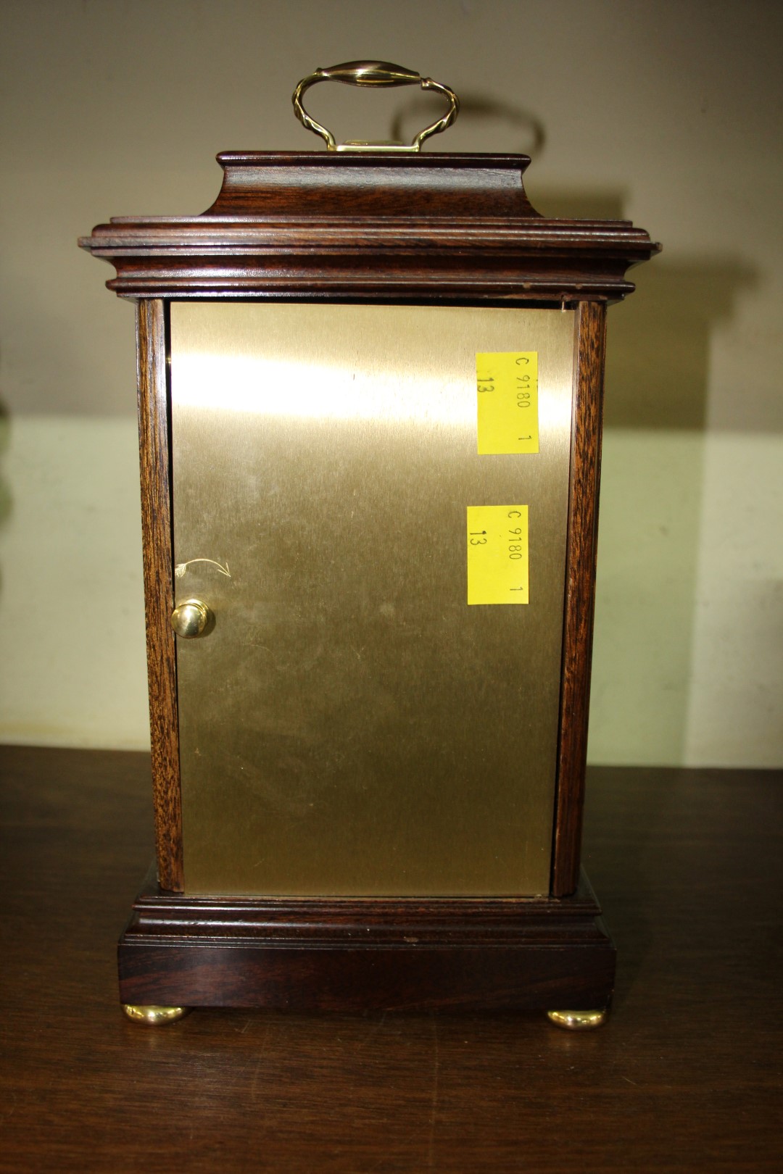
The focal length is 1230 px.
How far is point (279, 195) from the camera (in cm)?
39.1
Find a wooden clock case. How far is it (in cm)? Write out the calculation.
Location: (367, 263)
Edge pixels: (362, 1009), (367, 151)
Size in pixels = sqrt((367 - 362)^2 + (1009 - 151)^2) = 858 px
True size ≈ 27.5 cm
Distance = focal length * true size / size in pixels = 1230 * 27.5 / 858 = 39.4 cm
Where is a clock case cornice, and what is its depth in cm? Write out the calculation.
Location: (370, 236)
Edge pixels: (88, 236), (656, 246)
Size in pixels = sqrt((656 - 88)^2 + (246 - 236)^2) = 568 px
True size ≈ 17.6 cm
Distance = focal length * true size / size in pixels = 1230 * 17.6 / 568 = 38.1 cm
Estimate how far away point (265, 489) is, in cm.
39.5
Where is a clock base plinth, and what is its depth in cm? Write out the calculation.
Location: (365, 951)
Edge pixels: (119, 951), (612, 954)
Size in pixels = sqrt((612 - 119)^2 + (954 - 951)^2) = 493 px
True size ≈ 16.4 cm
Distance = focal length * true size / size in pixels = 1230 * 16.4 / 493 = 40.9 cm
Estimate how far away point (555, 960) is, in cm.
41.0
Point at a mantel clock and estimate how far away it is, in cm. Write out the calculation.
Location: (370, 583)
Edge pixels: (370, 62), (370, 1006)
Size in pixels = 1006 - 62 = 944 px
True size ≈ 30.7 cm
Distance = focal length * true size / size in pixels = 1230 * 30.7 / 944 = 40.0 cm
